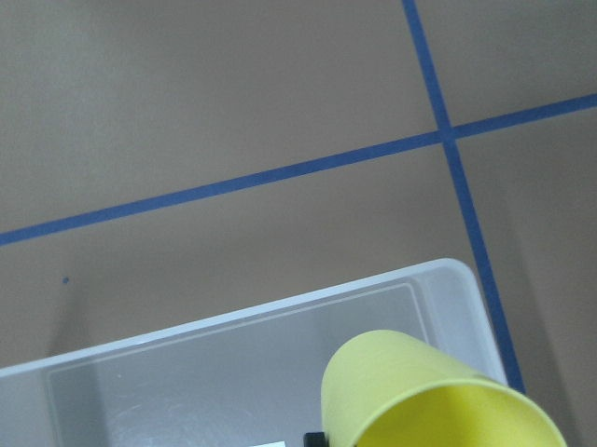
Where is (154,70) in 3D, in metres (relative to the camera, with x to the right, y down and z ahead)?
(-0.119, -0.128, 0.357)

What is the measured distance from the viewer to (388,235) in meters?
0.331

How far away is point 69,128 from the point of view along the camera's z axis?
14.13 inches

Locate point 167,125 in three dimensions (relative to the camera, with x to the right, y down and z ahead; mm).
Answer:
(-107, -82, 352)

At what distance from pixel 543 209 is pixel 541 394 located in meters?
0.135

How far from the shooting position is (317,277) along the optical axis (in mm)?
332

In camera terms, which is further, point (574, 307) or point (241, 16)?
point (241, 16)

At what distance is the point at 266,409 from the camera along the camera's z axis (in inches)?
12.84

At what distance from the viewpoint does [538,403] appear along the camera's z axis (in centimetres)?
31.3

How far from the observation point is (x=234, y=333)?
1.091 feet

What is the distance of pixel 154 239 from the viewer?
1.133 ft

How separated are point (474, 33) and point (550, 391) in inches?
10.85

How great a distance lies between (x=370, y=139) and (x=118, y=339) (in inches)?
9.93

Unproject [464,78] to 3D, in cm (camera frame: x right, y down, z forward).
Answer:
(12.8, -11.4, 33.6)

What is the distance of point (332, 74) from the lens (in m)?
0.344

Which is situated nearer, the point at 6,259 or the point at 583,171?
the point at 583,171

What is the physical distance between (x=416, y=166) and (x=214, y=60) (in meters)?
0.183

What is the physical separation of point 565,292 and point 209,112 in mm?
304

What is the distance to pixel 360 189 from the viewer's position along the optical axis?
335mm

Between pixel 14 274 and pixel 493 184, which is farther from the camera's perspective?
pixel 14 274

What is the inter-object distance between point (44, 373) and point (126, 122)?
212 mm
